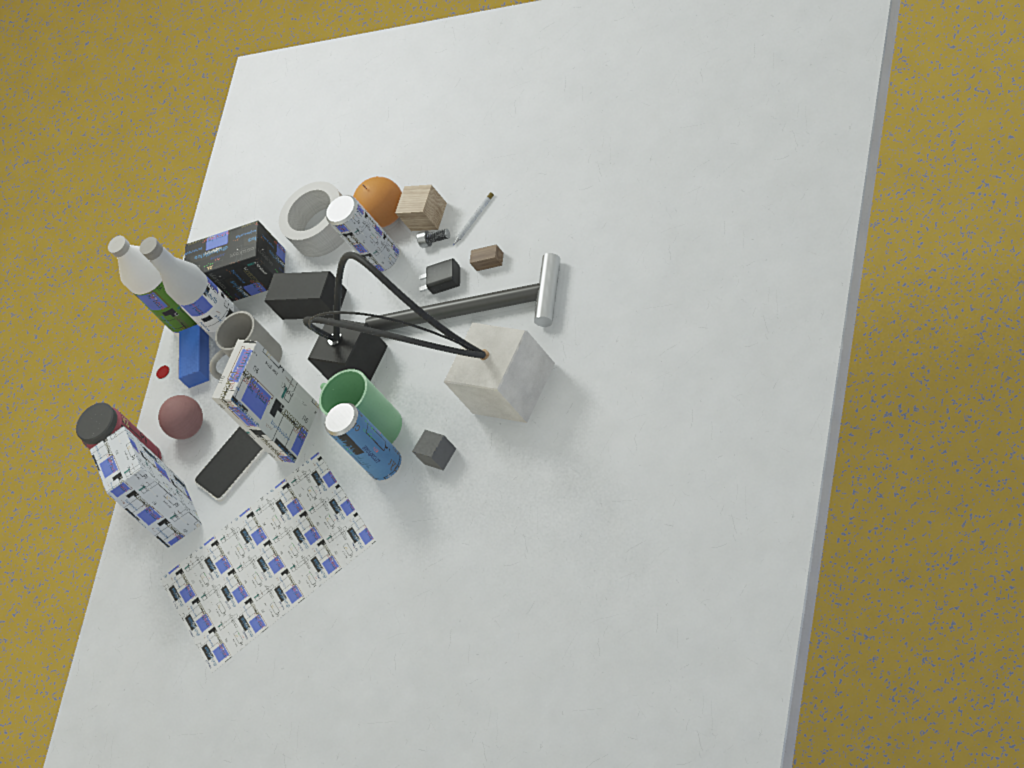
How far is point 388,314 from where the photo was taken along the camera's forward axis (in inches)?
178.71

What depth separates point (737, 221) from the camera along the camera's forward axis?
4.35 meters

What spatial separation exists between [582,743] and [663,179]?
89.6 cm

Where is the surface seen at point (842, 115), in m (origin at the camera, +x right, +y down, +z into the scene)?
(0.464, -0.377, 4.361)

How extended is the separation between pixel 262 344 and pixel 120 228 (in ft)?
5.79

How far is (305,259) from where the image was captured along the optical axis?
4.72 metres

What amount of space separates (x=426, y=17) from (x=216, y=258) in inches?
63.62

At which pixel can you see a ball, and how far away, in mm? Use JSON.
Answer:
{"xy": [180, 417], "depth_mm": 4585}

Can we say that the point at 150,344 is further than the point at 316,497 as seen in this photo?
Yes

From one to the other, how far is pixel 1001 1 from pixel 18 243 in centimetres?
213.5

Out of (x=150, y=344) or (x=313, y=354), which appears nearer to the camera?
(x=313, y=354)

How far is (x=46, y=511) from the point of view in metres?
5.95

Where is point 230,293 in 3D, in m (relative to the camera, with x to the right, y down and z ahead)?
(-0.429, -0.138, 4.731)

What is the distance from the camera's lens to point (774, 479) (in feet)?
13.37

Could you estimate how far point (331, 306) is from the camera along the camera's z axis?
15.112 ft

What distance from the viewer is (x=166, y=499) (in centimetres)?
446.6

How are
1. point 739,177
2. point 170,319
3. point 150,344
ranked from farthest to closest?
point 150,344, point 170,319, point 739,177

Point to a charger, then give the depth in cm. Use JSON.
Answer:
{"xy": [441, 276], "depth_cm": 452.9}

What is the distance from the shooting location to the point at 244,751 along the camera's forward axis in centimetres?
425.6
